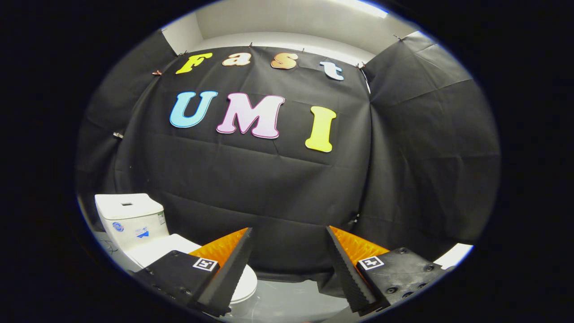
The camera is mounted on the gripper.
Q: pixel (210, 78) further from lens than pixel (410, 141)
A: yes
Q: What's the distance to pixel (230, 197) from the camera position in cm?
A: I'd say 73.9 cm.
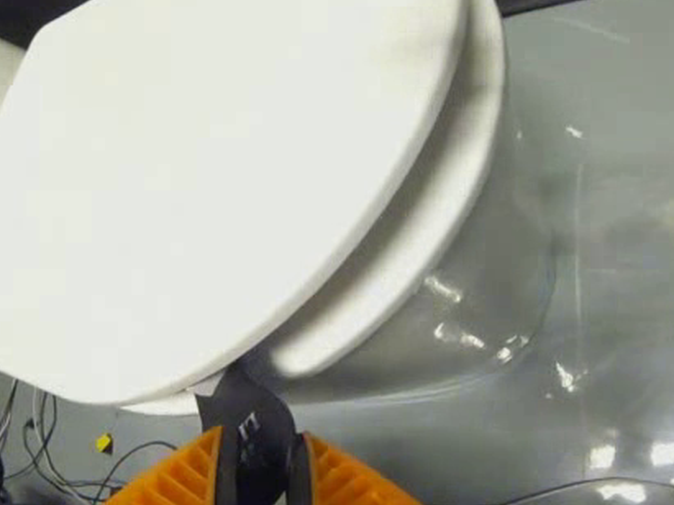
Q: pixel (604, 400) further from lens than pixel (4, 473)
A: no
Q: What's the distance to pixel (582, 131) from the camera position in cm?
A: I'd say 52.0 cm.
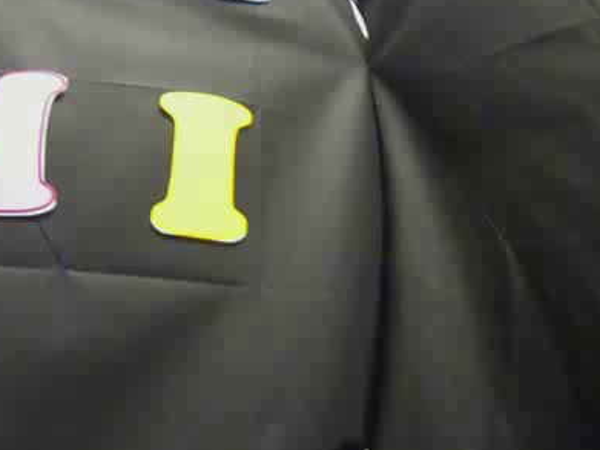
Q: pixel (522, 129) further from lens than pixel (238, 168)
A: no
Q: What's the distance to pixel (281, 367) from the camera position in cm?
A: I'd say 82.7 cm.
